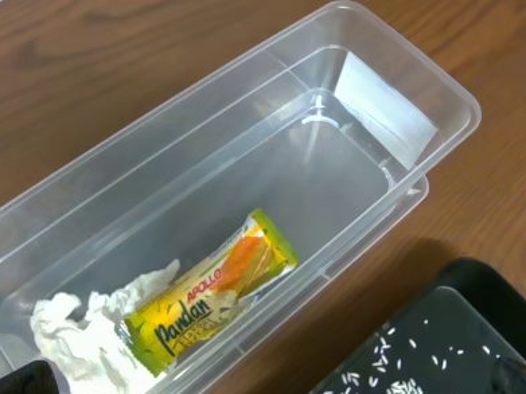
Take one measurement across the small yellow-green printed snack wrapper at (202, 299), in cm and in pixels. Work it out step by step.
True span ≈ 13.3 cm
Edges: (135, 355), (281, 234)
Apparent span = √((281 - 135)² + (355 - 234)²) = 190 px
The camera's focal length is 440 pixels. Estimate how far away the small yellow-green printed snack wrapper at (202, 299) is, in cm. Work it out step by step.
Distance = focal length · true span / apparent span = 440 · 13.3 / 190 = 30.8 cm
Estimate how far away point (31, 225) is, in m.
0.25
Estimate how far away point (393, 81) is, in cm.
31.1
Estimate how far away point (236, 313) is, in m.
0.30
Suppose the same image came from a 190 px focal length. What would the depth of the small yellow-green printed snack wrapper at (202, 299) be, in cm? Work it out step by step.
Distance = focal length · true span / apparent span = 190 · 13.3 / 190 = 13.3 cm
